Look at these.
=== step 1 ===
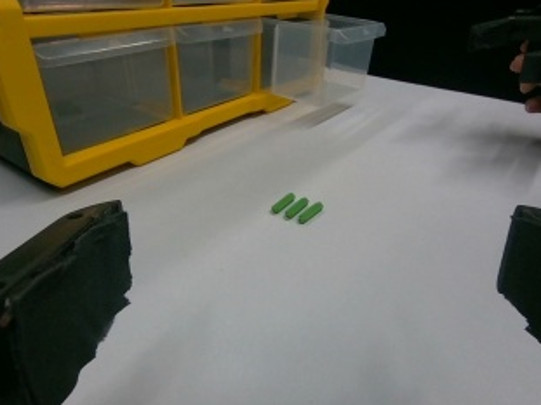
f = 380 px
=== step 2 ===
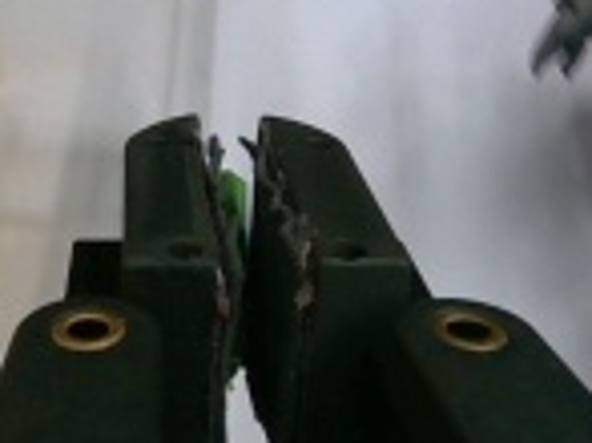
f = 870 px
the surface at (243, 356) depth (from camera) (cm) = 10
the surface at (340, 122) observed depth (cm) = 38
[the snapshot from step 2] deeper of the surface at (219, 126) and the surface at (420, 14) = surface at (420, 14)
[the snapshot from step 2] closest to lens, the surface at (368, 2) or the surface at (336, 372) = surface at (336, 372)
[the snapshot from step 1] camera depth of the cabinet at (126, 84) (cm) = 31
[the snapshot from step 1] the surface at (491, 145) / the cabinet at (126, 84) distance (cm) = 37
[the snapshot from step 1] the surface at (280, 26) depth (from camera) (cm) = 40
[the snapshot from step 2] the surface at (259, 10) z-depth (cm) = 41
